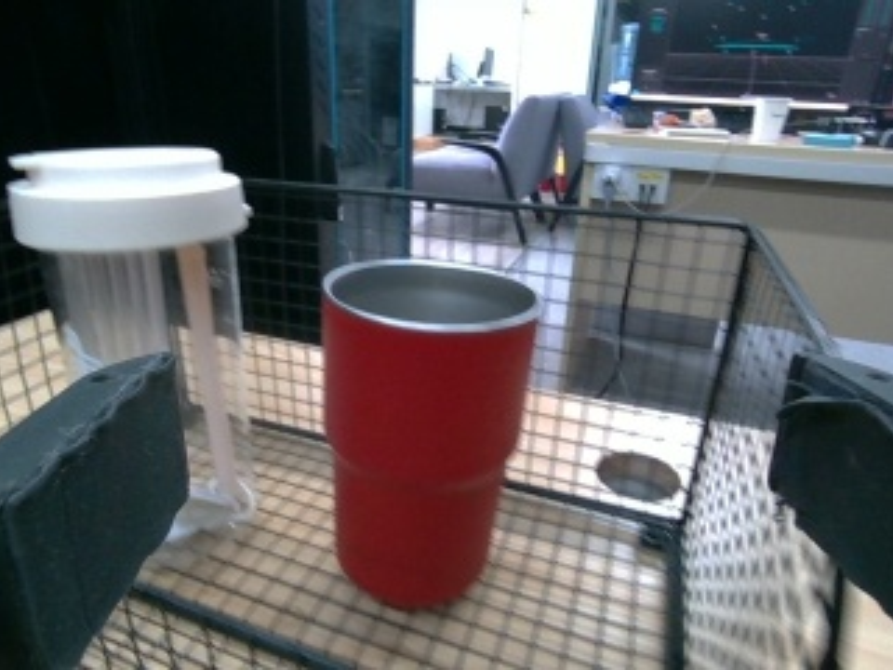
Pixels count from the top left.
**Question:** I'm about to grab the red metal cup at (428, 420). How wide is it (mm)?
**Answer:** 73 millimetres

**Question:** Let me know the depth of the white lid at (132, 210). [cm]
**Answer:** 21.1 centimetres

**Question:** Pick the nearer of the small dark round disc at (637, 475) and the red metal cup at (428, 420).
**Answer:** the red metal cup

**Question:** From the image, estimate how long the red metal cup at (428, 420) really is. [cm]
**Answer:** 14.9 centimetres

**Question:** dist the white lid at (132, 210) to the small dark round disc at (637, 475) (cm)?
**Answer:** 30.4 centimetres

